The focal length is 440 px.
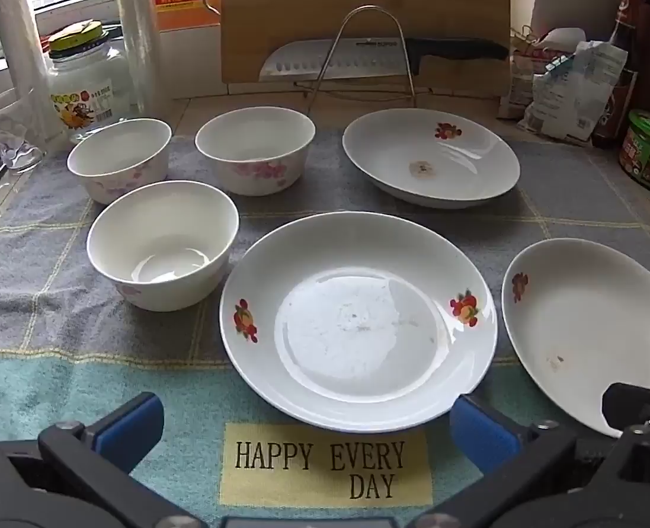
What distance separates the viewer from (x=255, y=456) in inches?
9.18

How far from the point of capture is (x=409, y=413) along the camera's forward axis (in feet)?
0.774

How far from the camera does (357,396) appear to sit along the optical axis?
25.5 cm

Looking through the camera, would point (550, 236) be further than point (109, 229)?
Yes

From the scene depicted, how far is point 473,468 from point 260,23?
481 mm

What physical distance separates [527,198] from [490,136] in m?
0.082

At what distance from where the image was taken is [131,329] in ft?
0.957

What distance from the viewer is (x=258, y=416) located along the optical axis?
0.252 meters

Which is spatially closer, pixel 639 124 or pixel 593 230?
pixel 593 230

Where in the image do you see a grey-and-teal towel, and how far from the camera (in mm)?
[17, 310], 297 mm

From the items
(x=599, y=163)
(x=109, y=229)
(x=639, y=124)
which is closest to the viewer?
(x=109, y=229)

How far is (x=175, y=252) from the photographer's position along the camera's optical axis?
1.100 feet

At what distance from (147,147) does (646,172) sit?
0.596 meters

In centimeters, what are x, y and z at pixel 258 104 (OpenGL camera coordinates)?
(-8.7, 21.4, -55.9)

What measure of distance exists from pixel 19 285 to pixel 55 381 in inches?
4.81

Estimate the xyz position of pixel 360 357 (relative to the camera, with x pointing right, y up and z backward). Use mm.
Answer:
(23, -59, -277)

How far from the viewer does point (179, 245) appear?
13.22 inches

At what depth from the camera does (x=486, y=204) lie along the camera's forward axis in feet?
1.327
